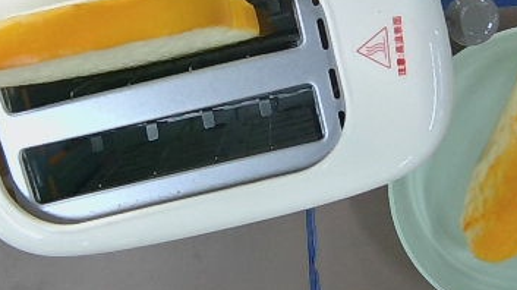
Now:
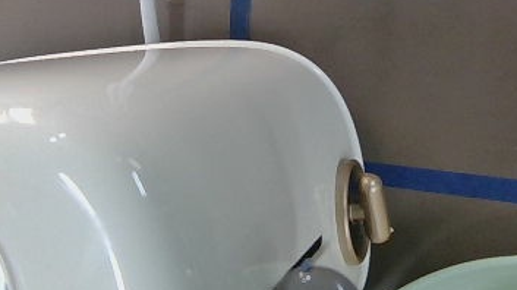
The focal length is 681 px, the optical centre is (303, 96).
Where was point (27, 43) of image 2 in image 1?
out of view
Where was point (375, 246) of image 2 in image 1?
hidden
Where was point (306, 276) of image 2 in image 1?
out of view
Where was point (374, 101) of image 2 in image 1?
out of view
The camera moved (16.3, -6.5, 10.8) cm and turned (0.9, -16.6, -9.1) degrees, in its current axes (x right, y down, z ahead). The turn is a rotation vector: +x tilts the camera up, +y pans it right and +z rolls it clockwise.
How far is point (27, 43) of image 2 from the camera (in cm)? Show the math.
Match in image 1: out of view, so can't triangulate
Estimated depth ≈ 34.2 cm
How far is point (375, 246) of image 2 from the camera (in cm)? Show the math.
Match in image 1: hidden, so can't triangulate
Estimated depth ≈ 30.1 cm
